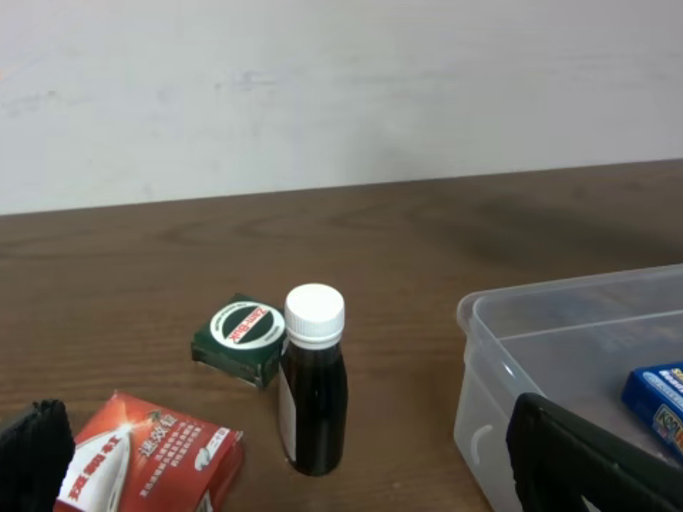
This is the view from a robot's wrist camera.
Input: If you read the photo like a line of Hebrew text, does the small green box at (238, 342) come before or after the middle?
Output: after
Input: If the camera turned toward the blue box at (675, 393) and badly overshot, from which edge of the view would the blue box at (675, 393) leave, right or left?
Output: left
